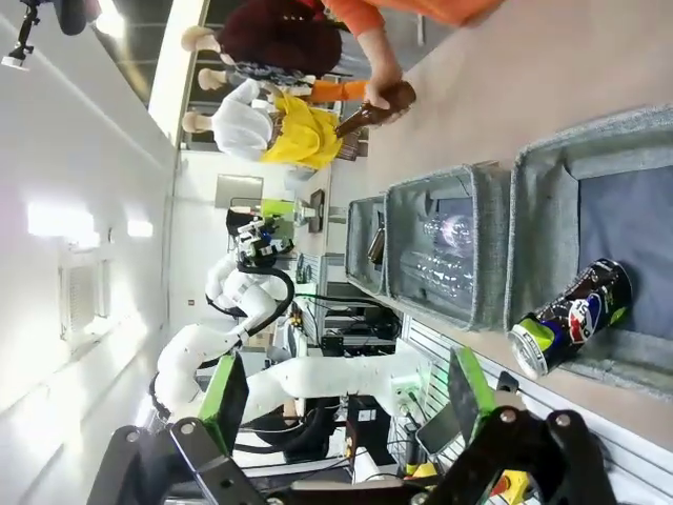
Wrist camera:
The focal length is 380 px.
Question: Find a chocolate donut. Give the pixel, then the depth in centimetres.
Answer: chocolate donut not found

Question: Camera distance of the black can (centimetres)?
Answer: 29

